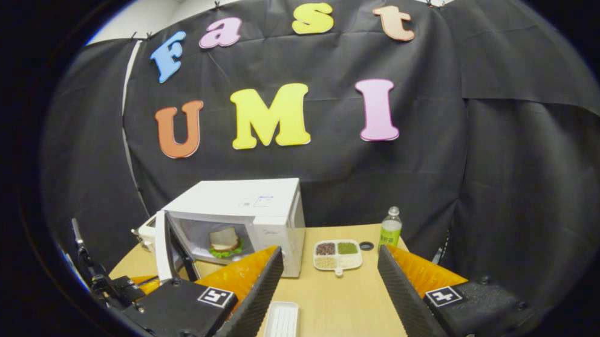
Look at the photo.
How far is the spot at pixel (451, 233) beyond the spot at pixel (482, 170) as seen from the camera? Compared with the spot at pixel (482, 170), the spot at pixel (451, 233) is farther from the lens by 21.9 cm.
Find the distance between the spot at pixel (351, 132) and the camera. The spot at pixel (351, 132) is at a depth of 78.2 cm.
The spot at pixel (351, 132) from the spot at pixel (451, 233), distance? The 3D distance between the spot at pixel (351, 132) and the spot at pixel (451, 233) comes to 85.2 cm.
What's the z-distance of the spot at pixel (466, 182) from the camera? The distance from the camera to the spot at pixel (466, 182) comes out to 67.7 cm.
